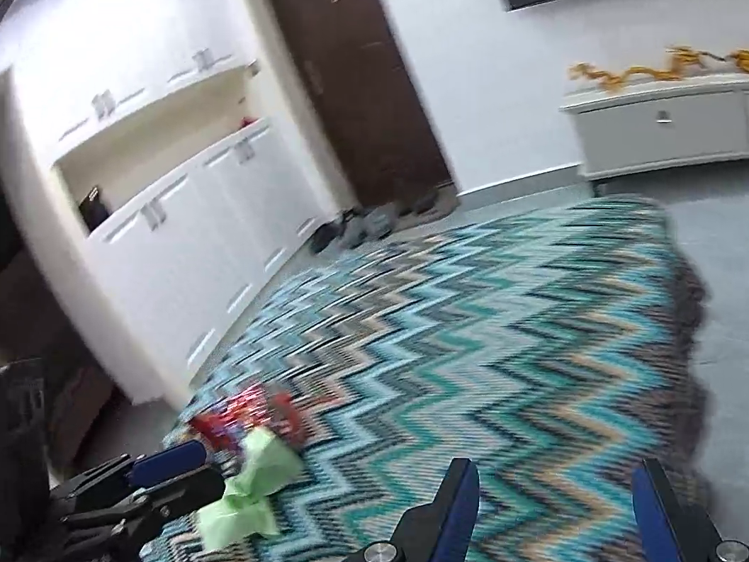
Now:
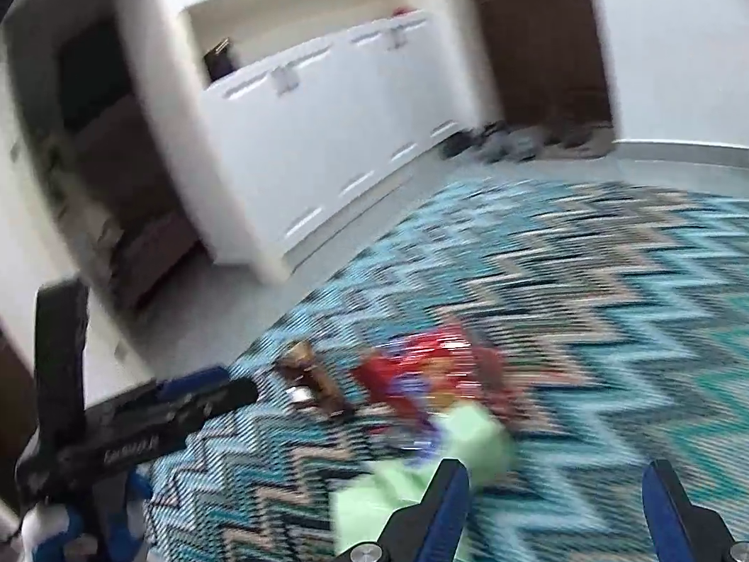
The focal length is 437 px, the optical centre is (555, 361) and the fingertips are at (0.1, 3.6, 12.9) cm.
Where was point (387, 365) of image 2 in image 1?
[217, 420]
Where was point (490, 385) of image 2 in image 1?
[284, 417]
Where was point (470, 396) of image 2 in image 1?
[266, 425]
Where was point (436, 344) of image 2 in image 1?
[245, 398]
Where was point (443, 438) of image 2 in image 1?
[248, 453]
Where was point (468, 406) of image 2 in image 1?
[257, 429]
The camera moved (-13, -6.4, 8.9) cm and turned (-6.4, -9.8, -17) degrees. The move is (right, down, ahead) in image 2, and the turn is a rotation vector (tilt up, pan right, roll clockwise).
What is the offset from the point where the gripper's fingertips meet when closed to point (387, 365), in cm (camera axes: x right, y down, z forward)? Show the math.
Match in image 1: (217, 420)
Lens distortion: too large to triangulate
Depth by eye ≈ 22.4 cm
Right of the camera ≈ -9.1 cm
Down from the camera ≈ 0.2 cm
Offset = (right, down, depth) − fingertips = (-9.1, 0.2, 22.4) − (0.1, 3.6, 12.9) = (-9.2, -3.4, 9.5) cm
Between the fingers? no
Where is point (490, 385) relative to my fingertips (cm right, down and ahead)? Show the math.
Match in image 1: (284, 417)
Lens distortion: too large to triangulate
Depth by eye ≈ 24.3 cm
Right of the camera = (x − centre x) × depth ÷ focal length = (490 − 555) × 24.3 ÷ 437 = -3.6 cm
Down from the camera = (y − centre y) × depth ÷ focal length = (385 − 361) × 24.3 ÷ 437 = 1.3 cm
Offset = (right, down, depth) − fingertips = (-3.6, 1.3, 24.3) − (0.1, 3.6, 12.9) = (-3.7, -2.3, 11.4) cm
Between the fingers? no
